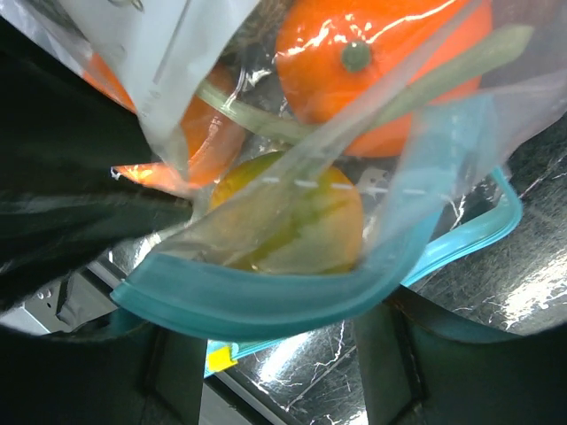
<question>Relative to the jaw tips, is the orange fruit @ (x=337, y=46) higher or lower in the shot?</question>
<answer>Higher</answer>
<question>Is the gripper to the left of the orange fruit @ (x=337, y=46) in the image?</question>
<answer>Yes</answer>
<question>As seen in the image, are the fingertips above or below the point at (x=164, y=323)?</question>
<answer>Above</answer>
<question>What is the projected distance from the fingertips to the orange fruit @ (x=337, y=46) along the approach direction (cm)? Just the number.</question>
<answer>2.5</answer>
